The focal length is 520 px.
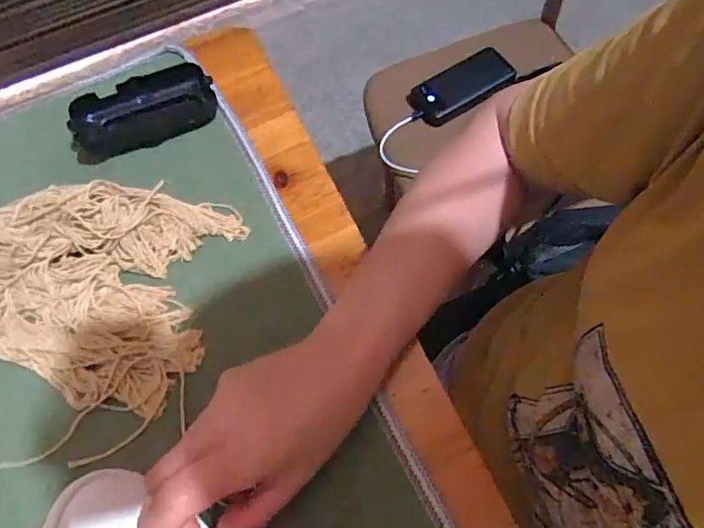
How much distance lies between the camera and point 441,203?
0.349 m

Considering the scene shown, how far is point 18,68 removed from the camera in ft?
4.724

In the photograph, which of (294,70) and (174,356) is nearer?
(174,356)

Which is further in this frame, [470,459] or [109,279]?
[109,279]

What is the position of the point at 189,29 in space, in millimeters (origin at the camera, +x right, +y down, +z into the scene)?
(-491, -710, 1558)

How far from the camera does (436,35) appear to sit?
4.918ft

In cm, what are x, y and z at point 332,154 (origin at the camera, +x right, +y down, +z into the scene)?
(-5.1, -29.0, 136.2)

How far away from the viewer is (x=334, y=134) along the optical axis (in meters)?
1.358

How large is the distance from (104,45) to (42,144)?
4.032 feet

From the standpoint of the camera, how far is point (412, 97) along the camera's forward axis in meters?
0.793

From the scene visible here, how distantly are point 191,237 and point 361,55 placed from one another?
1278 millimetres

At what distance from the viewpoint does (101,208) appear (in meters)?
0.368

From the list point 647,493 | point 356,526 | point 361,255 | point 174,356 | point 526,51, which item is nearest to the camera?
point 647,493

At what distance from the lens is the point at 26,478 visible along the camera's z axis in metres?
0.319

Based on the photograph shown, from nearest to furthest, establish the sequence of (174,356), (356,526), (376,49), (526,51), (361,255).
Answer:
1. (356,526)
2. (174,356)
3. (361,255)
4. (526,51)
5. (376,49)

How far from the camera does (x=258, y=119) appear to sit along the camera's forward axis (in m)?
0.444

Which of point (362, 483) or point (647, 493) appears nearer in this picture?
point (647, 493)

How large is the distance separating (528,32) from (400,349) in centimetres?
74.2

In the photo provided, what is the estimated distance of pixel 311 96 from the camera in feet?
4.844

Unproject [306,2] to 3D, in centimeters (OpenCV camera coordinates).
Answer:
(-13.7, -78.8, 155.3)

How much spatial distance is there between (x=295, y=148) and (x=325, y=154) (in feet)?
3.102

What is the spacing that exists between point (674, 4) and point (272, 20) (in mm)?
1466

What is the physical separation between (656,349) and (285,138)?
0.309 meters
